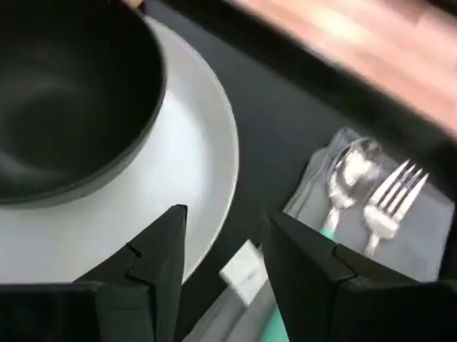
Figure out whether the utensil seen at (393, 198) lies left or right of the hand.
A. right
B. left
A
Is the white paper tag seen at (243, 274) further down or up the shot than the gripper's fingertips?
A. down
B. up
A
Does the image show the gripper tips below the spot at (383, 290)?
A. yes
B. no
B
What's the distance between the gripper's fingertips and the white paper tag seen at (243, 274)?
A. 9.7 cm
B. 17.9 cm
A
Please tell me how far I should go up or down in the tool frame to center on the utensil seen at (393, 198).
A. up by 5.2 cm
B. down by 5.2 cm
B
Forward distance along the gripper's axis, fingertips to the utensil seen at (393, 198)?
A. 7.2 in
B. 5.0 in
B
